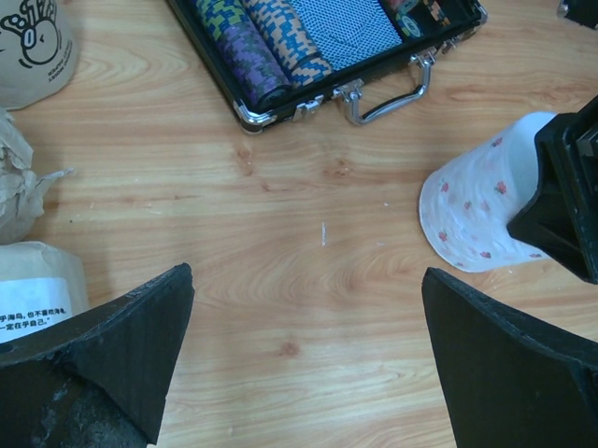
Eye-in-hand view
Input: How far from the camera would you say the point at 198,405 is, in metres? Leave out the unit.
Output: 0.310
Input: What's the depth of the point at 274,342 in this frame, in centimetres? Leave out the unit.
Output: 33.3
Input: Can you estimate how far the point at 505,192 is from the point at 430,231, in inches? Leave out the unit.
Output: 4.0
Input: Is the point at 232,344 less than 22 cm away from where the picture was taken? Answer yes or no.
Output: no
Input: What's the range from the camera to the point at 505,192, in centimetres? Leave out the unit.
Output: 27.7
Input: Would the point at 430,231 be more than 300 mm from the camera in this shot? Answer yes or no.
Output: yes
